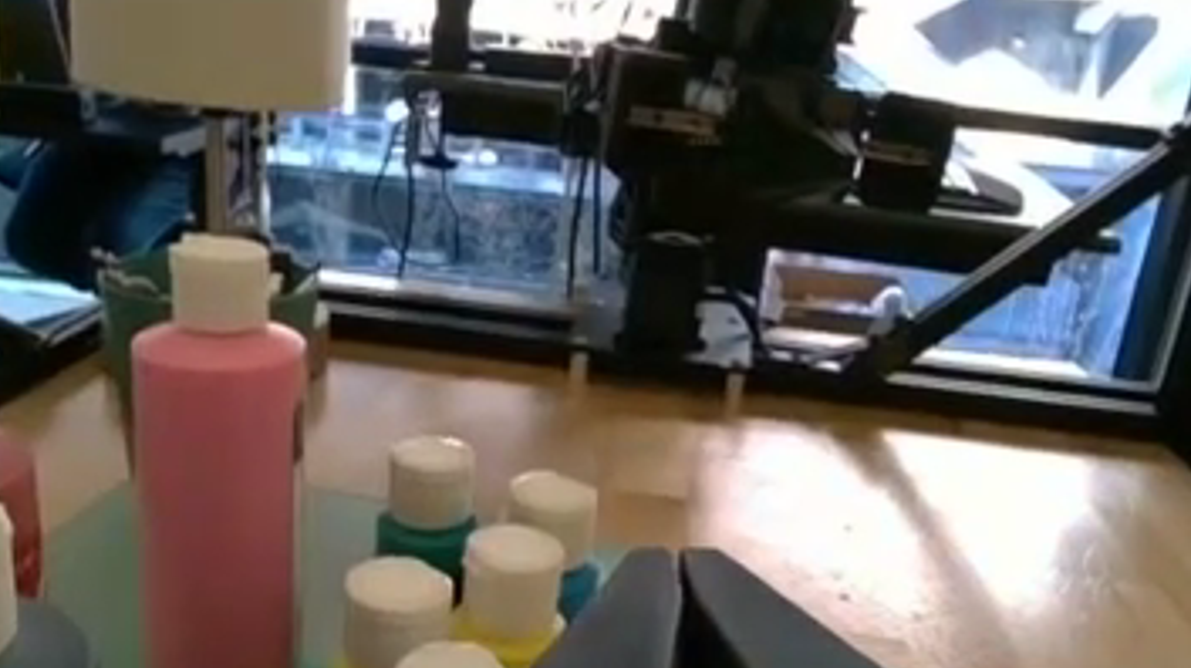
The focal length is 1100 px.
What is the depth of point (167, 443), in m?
0.31
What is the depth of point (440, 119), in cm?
123.7
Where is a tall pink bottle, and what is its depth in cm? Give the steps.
Position in the image: (214, 362)
Edges: (140, 495), (295, 495)
Apparent size = 295 - 140 = 155 px
Real size ≈ 4.4 cm
Distance from the camera = focal length × real size / apparent size = 1100 × 4.4 / 155 = 31.2 cm
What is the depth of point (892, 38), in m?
3.38
